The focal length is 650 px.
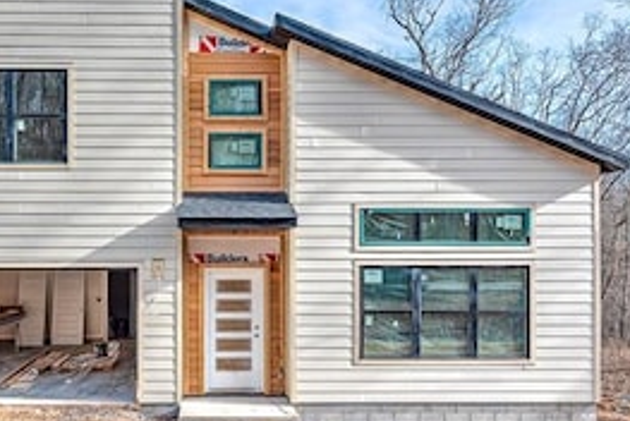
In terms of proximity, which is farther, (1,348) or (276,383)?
(1,348)

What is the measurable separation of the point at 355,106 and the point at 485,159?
1.82 m

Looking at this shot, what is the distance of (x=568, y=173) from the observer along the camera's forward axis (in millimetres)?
9190

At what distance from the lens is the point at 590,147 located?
29.5 feet

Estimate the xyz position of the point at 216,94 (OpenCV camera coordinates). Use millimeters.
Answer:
(-1444, -1616, 9106)

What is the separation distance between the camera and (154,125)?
27.0 feet

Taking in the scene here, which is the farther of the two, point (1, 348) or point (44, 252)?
point (1, 348)

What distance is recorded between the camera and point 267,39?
9.10 m

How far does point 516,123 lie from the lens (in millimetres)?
8936

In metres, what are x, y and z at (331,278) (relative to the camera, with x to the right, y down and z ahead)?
(0.15, 0.90, 8.54)

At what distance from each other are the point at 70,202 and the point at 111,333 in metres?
6.37

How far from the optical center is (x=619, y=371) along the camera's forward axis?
52.5 ft

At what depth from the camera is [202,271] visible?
8.79 m

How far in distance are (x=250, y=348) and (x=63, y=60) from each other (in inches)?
180

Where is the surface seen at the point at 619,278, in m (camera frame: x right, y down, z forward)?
(9.34, 2.25, 22.33)

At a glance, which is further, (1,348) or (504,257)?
(1,348)

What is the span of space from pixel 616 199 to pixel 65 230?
19709 millimetres

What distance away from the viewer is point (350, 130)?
8.78 meters

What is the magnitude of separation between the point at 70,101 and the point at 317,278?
154 inches

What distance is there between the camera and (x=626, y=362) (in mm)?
17768

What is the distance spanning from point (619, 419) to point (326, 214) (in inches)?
222
